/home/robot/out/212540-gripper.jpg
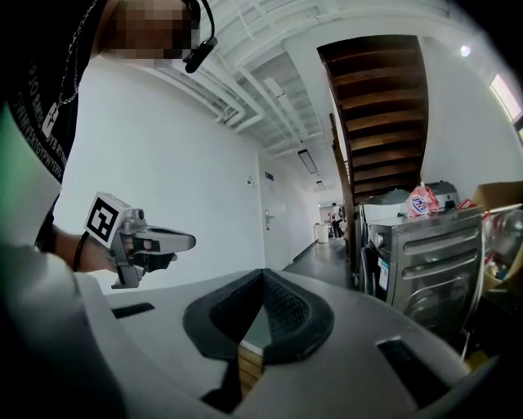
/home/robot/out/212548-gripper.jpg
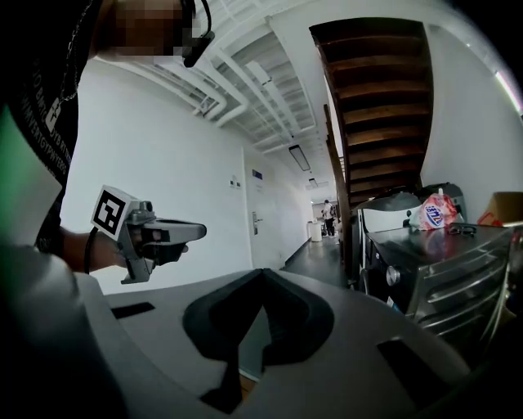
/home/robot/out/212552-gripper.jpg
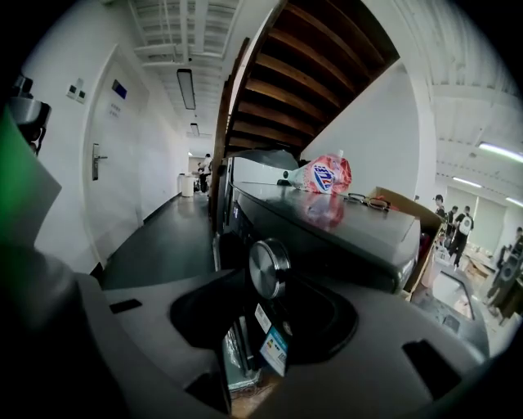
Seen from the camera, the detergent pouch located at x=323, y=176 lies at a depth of 0.47 m.
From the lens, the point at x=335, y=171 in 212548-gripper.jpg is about 1.89 m away.
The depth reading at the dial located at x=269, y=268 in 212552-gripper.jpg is 0.11 m.
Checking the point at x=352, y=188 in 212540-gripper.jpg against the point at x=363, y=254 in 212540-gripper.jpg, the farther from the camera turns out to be the point at x=352, y=188 in 212540-gripper.jpg.
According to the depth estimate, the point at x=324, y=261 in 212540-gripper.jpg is 2.41 m from the camera.
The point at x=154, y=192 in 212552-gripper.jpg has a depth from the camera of 2.03 m.
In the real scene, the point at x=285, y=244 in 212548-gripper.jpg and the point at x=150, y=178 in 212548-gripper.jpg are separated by 2.53 m, point to point.
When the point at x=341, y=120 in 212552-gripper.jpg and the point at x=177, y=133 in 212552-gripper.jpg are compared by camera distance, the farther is the point at x=177, y=133 in 212552-gripper.jpg.
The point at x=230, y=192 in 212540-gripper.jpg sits 1.41 m from the camera.
